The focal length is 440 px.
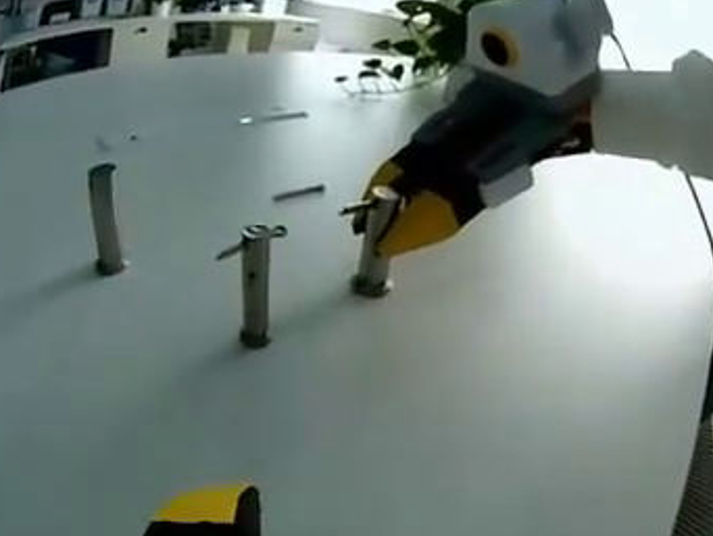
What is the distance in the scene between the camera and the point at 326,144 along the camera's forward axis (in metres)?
0.505

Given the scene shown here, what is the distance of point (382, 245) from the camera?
252 millimetres

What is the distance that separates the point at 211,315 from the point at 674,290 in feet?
1.326

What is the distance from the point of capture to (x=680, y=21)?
163.4 cm

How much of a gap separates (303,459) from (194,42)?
14.892 feet

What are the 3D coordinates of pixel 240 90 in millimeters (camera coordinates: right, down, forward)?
(-211, -291, 688)

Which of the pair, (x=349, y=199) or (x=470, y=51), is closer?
(x=470, y=51)

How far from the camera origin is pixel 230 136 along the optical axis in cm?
48.9

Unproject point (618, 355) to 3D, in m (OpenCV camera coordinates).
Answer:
(0.173, 0.059, 0.254)

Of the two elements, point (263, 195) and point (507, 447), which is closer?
point (507, 447)

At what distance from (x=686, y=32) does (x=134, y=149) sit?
253.5 cm

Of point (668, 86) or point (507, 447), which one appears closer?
point (507, 447)

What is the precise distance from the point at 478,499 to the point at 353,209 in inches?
6.41

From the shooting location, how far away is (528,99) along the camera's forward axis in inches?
9.34

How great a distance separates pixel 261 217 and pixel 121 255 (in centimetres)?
11.5

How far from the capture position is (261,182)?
39.3cm

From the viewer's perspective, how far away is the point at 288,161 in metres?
0.445

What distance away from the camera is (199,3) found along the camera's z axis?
3.056m

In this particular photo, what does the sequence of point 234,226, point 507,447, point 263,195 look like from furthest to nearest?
point 263,195 > point 234,226 > point 507,447

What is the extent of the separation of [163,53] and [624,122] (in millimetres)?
3029

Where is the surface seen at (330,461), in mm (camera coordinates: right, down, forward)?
(-15, 80, 174)

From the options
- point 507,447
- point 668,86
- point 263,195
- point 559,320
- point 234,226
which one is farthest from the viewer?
point 263,195

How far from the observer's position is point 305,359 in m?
0.223
